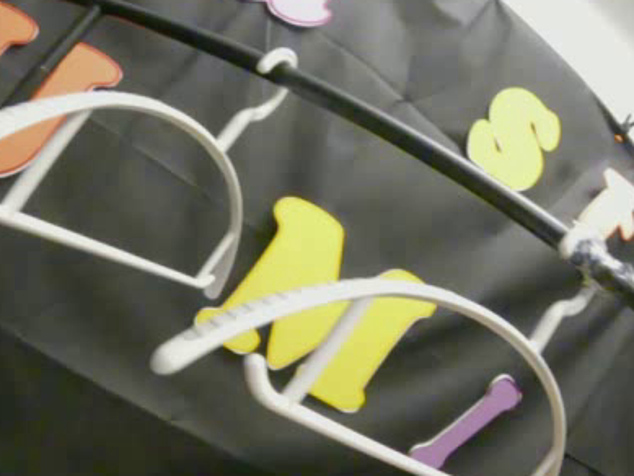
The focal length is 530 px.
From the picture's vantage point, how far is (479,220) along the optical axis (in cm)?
90.9

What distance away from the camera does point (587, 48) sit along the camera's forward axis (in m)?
1.308

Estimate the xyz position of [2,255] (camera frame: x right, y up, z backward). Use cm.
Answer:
(-43.6, -1.4, -63.5)

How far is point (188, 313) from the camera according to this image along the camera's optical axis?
0.723 metres

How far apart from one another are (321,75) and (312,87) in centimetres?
54.6

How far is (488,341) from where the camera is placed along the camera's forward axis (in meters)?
0.907

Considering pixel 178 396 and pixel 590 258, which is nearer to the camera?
pixel 590 258

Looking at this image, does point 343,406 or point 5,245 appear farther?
point 343,406

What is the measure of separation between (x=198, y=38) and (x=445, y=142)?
2.134ft

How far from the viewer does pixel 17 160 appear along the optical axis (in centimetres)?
64.9

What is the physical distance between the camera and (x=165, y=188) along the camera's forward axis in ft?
2.397

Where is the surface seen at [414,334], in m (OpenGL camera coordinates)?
(0.169, -0.182, -0.860)

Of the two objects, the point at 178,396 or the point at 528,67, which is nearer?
the point at 178,396

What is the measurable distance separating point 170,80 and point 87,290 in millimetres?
381

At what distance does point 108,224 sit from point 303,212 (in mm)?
290

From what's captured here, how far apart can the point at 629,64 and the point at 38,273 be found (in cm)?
168.4

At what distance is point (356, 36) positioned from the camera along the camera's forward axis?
85.5 centimetres

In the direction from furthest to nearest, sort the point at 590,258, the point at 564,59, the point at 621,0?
the point at 621,0 → the point at 564,59 → the point at 590,258

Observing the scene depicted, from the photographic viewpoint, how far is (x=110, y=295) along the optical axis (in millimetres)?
686

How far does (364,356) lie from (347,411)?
107 millimetres

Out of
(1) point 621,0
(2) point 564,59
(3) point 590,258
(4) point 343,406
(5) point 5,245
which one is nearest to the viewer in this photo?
(3) point 590,258

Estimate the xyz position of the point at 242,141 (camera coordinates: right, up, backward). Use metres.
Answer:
(-0.109, 0.168, -0.771)

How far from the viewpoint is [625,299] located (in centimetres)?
28.4
